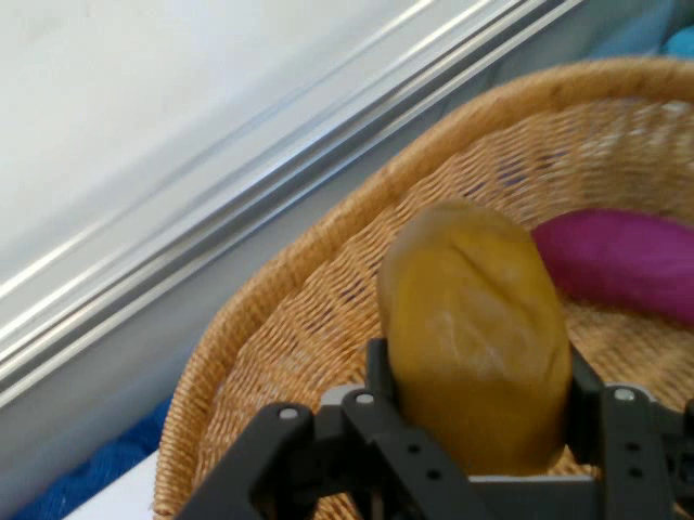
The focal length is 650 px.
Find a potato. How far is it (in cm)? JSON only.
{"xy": [477, 336], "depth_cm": 14.7}
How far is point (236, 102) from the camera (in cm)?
48.1
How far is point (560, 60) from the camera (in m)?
0.623
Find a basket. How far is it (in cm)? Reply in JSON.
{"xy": [282, 325], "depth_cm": 33.7}
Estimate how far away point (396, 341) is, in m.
0.156
